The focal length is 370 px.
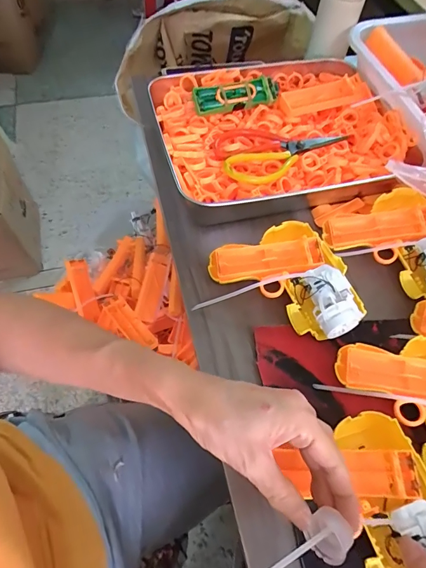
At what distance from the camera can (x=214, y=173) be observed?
42.8cm

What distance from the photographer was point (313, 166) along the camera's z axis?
45.1 cm

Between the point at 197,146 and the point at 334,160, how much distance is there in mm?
168

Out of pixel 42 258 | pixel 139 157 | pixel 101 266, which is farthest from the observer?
pixel 42 258

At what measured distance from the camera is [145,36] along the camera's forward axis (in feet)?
2.593

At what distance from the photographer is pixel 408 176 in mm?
405

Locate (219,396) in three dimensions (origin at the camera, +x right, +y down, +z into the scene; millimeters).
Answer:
(4, 73, 239)

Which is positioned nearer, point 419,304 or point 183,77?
point 419,304

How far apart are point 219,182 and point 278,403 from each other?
0.879ft

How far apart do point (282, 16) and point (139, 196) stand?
813 mm

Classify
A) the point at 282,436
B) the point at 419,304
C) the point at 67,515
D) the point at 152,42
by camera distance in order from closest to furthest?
the point at 282,436
the point at 67,515
the point at 419,304
the point at 152,42

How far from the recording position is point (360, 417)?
306mm

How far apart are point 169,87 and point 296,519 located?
50.7 cm

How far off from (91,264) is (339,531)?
21.38 inches

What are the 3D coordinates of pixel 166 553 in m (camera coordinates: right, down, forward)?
(-0.058, 0.332, 0.455)

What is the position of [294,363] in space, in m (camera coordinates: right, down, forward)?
(0.078, 0.077, 0.356)

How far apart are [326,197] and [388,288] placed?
131mm

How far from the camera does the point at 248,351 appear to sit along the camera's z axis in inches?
14.17

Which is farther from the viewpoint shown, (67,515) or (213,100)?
(213,100)

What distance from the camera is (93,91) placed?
6.634 feet

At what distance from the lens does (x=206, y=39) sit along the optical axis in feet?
2.794

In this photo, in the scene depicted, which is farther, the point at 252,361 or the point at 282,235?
the point at 282,235

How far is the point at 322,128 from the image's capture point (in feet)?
1.618
